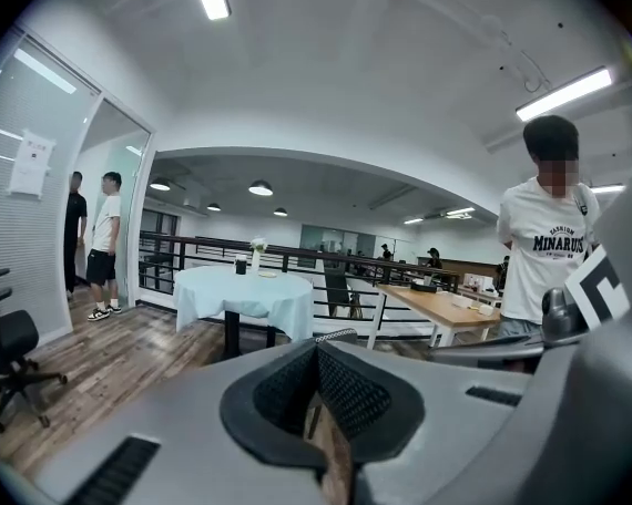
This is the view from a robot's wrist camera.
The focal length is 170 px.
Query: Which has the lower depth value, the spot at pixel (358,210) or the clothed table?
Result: the clothed table
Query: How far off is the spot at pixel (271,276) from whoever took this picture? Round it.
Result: 4ft
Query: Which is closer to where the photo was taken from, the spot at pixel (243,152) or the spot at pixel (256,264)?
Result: the spot at pixel (256,264)
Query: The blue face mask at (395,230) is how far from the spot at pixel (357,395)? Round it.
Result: I can't spot any blue face mask.
